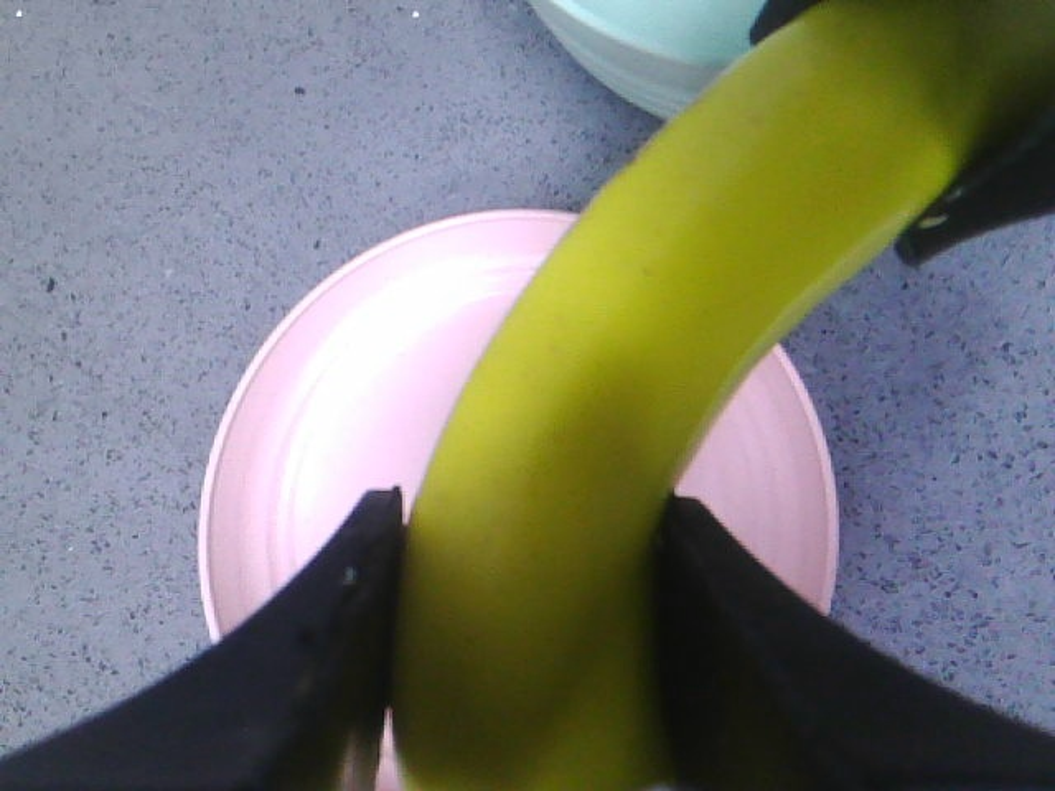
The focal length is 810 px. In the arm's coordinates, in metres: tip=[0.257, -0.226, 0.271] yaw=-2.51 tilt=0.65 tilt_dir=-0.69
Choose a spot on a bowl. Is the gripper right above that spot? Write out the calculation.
Bowl: at (656, 50)
Spot straight below the gripper: (525, 593)
Offset right in the picture ≈ 0.021 m
Offset up in the picture ≈ 0.131 m
Picture right, in the arm's axes = (cos(yaw), sin(yaw)) = (cos(-2.51), sin(-2.51)) = (-0.807, -0.590)
Picture up, in the arm's axes = (-sin(yaw), cos(yaw)) = (0.590, -0.807)
Move = offset right × picture right + offset up × picture up = 0.021 × (-0.807, -0.590) + 0.131 × (0.590, -0.807) = (0.060, -0.118) m
New position = tip + move = (0.257, -0.226) + (0.060, -0.118) = (0.317, -0.344) m
Distance to move = √(0.060² + (-0.118)²) = 0.132 m
Lined up (within 0.02 m)? 0.132 ≥ 0.02, so no
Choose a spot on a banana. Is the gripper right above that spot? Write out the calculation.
Banana: at (770, 190)
Spot straight below the gripper: (525, 593)
Offset right in the picture ≈ 0.034 m
Offset up in the picture ≈ 0.051 m
Picture right, in the arm's axes = (cos(yaw), sin(yaw)) = (cos(-2.51), sin(-2.51)) = (-0.807, -0.590)
Picture up, in the arm's axes = (-sin(yaw), cos(yaw)) = (0.590, -0.807)
Move = offset right × picture right + offset up × picture up = 0.034 × (-0.807, -0.590) + 0.051 × (0.590, -0.807) = (0.003, -0.061) m
New position = tip + move = (0.257, -0.226) + (0.003, -0.061) = (0.260, -0.287) m
Distance to move = √(0.003² + (-0.061)²) = 0.061 m
Lined up (within 0.02 m)? 0.061 ≥ 0.02, so no
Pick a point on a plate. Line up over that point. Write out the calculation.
Plate: at (338, 407)
Spot straight below the gripper: (525, 593)
Offset right in the picture ≈ -0.091 m
Offset up in the picture ≈ 0.059 m
Picture right, in the arm's axes = (cos(yaw), sin(yaw)) = (cos(-2.51), sin(-2.51)) = (-0.807, -0.590)
Picture up, in the arm's axes = (-sin(yaw), cos(yaw)) = (0.590, -0.807)
Move = offset right × picture right + offset up × picture up = -0.091 × (-0.807, -0.590) + 0.059 × (0.590, -0.807) = (0.108, 0.006) m
New position = tip + move = (0.257, -0.226) + (0.108, 0.006) = (0.365, -0.220) m
Distance to move = √(0.108² + 0.006²) = 0.108 m
Lined up to begin with (within 0.02 m)? 0.108 ≥ 0.02, so no
